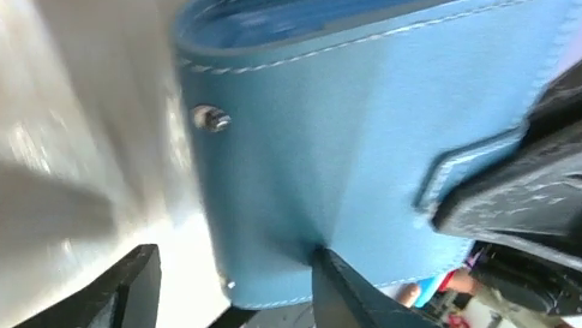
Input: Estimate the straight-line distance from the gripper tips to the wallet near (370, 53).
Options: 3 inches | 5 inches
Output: 3 inches
